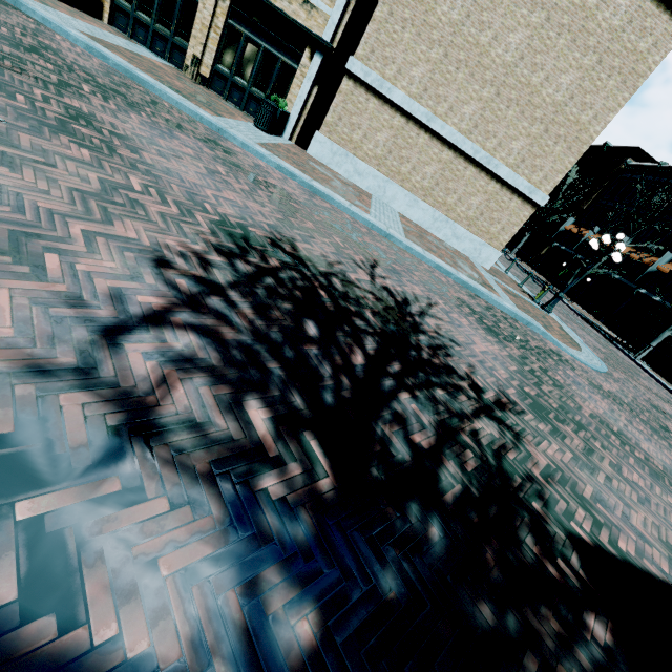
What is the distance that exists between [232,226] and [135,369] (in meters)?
2.93

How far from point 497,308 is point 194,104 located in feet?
33.3

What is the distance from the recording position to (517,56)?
11.6 metres

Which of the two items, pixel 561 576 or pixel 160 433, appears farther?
pixel 561 576

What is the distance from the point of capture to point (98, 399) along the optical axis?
179 cm

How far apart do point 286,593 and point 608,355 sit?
1818 cm

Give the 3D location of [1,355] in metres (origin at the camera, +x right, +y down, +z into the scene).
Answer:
(-1.70, 0.10, 1.71)

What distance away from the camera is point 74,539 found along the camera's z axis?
1325 millimetres

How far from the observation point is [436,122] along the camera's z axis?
12711 mm

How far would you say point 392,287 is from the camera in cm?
605

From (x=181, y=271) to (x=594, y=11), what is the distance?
15993 mm

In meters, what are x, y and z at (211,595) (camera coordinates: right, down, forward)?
(-0.52, 1.09, 1.41)

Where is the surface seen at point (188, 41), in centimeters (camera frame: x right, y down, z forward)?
(-553, -1104, 1259)

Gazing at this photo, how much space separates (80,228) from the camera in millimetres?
2801

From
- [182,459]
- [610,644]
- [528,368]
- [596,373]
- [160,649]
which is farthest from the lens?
[596,373]

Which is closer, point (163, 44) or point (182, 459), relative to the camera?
point (182, 459)

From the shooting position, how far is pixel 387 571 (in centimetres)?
189

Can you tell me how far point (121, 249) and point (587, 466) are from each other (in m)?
5.92

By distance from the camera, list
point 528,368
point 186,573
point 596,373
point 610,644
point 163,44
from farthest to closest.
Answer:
point 163,44
point 596,373
point 528,368
point 610,644
point 186,573

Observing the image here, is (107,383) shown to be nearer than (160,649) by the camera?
No

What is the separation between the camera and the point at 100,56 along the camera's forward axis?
7902mm

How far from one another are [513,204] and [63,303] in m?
15.7

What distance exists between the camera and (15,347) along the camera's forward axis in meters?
1.78
